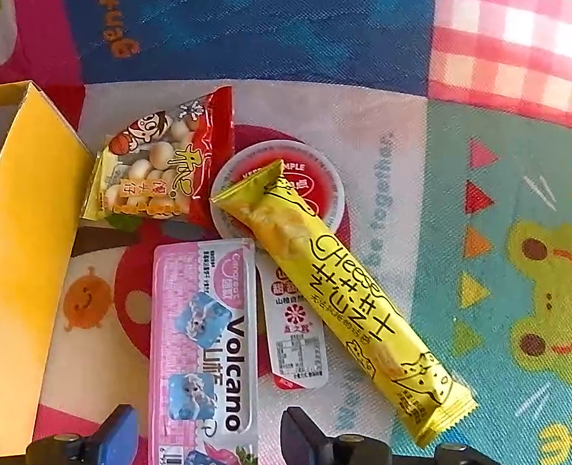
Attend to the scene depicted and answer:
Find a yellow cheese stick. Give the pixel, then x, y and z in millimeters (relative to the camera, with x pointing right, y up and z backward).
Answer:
[345, 297], at (23, -25, -179)

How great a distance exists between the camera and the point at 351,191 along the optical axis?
226 millimetres

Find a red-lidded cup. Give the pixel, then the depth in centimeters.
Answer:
[317, 184], 21.5 centimeters

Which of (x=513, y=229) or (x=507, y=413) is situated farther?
(x=513, y=229)

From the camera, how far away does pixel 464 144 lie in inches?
8.87

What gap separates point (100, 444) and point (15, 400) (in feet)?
0.395

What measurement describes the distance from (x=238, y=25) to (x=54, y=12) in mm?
112

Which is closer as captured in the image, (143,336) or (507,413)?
(507,413)

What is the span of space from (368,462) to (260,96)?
20.4cm

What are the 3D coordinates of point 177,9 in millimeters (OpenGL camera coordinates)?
(-53, 122, -226)

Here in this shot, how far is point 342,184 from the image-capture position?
228 millimetres

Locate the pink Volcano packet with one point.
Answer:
[206, 379]

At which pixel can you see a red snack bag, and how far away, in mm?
(164, 165), 224 mm

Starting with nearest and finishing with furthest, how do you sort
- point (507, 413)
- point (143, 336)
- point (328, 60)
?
point (507, 413) < point (143, 336) < point (328, 60)

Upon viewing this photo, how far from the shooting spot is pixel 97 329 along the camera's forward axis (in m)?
0.211

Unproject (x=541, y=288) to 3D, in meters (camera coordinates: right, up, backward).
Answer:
(0.124, -0.021, -0.199)

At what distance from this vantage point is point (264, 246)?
19.0 centimetres

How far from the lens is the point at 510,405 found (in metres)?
0.181

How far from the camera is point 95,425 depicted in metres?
0.192

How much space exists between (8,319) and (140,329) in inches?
2.49

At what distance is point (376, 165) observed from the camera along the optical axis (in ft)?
0.749
